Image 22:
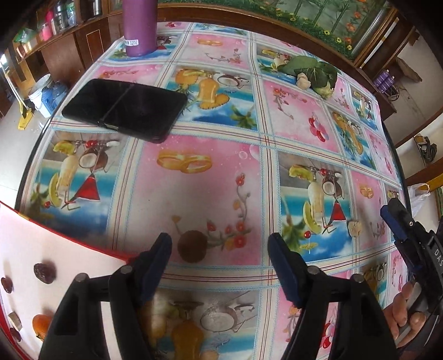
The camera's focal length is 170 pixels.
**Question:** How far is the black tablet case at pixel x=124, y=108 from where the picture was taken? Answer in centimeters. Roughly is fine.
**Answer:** About 16 centimeters.

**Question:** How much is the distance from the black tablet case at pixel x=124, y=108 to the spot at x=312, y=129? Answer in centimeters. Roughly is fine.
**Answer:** Around 26 centimeters.

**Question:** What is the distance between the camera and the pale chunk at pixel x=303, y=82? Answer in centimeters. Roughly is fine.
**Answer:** Its depth is about 24 centimeters.

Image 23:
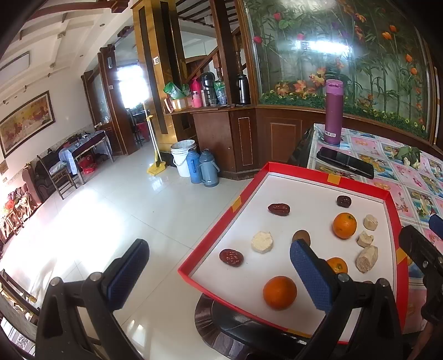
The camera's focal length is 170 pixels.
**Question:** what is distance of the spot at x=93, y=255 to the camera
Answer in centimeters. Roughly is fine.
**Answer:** It's roughly 115 centimeters from the lens.

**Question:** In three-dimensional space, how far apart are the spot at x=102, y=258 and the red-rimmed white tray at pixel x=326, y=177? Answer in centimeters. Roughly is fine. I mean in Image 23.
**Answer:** I get 159 centimeters.

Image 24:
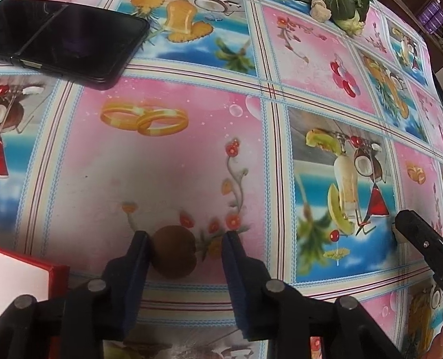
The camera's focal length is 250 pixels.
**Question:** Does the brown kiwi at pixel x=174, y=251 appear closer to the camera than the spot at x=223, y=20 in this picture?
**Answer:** Yes.

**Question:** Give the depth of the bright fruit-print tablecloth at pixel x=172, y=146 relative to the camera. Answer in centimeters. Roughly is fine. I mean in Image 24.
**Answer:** 14 centimeters, roughly.

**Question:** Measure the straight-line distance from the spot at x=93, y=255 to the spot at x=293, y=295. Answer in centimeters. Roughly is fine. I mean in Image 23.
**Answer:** About 166 centimeters apart.

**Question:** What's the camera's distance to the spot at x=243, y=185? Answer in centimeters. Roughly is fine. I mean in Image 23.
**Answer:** Around 166 centimeters.

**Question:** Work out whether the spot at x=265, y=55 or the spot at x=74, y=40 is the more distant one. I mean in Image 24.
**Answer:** My answer is the spot at x=265, y=55.

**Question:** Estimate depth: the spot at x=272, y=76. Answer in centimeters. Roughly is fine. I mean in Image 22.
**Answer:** About 25 centimeters from the camera.

